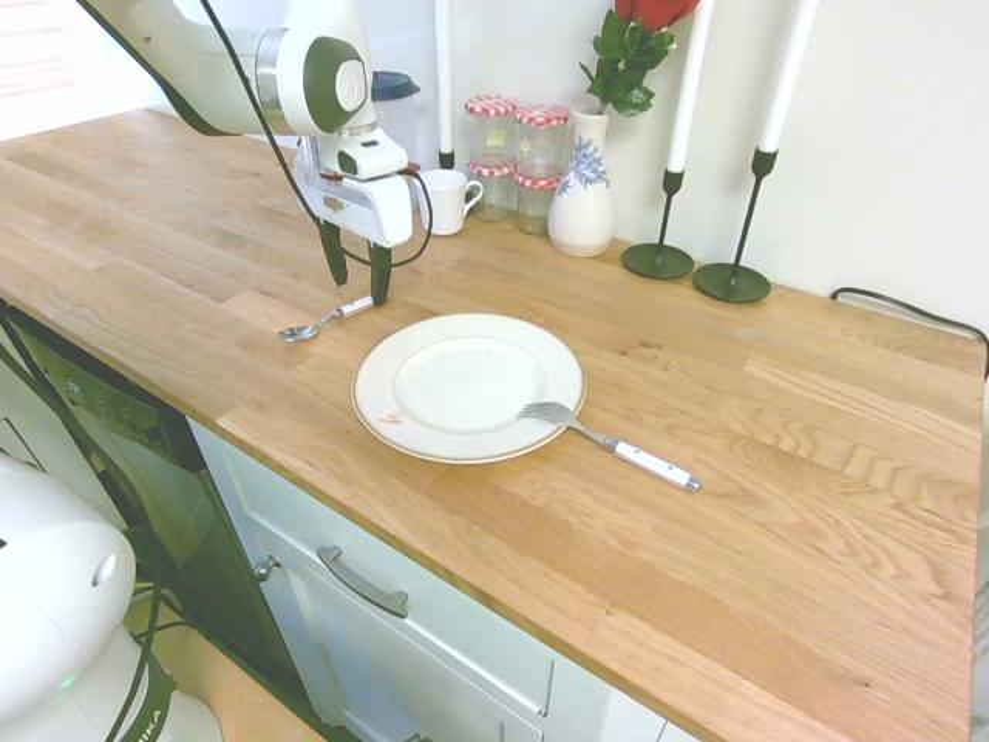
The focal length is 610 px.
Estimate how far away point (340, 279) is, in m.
0.831
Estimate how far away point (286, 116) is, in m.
0.567
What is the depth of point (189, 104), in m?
0.570
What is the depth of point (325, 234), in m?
0.798
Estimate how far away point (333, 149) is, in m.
0.659
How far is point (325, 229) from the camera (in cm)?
79.3
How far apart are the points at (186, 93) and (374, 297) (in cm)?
29.9
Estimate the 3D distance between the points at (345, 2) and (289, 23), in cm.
7.1
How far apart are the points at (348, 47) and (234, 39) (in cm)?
10.2
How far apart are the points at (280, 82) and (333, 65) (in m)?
0.050
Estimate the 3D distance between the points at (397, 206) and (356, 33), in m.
0.175
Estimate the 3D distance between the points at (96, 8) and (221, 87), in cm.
11.6
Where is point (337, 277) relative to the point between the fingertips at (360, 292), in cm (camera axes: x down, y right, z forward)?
-2.2, -3.4, 1.1
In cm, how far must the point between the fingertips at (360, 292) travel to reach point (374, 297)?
5.2
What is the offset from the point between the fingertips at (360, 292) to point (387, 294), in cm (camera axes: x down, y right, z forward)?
0.6, 4.1, -3.2
